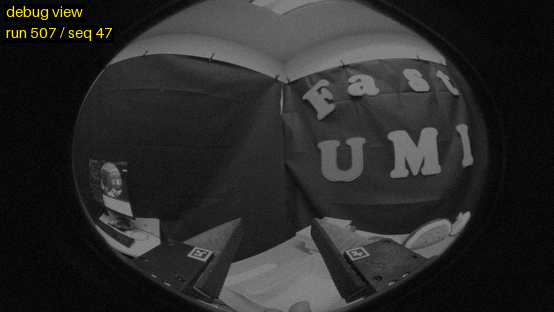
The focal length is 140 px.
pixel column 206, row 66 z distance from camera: 70.4 centimetres.
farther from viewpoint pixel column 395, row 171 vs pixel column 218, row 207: Pixel column 218, row 207.
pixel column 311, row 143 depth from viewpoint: 103.9 centimetres.
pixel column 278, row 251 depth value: 50.2 centimetres.
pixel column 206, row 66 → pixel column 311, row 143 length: 109.1 centimetres.
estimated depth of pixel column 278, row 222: 101.9 centimetres.
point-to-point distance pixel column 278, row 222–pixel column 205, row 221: 56.9 centimetres.
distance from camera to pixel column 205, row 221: 76.1 centimetres.
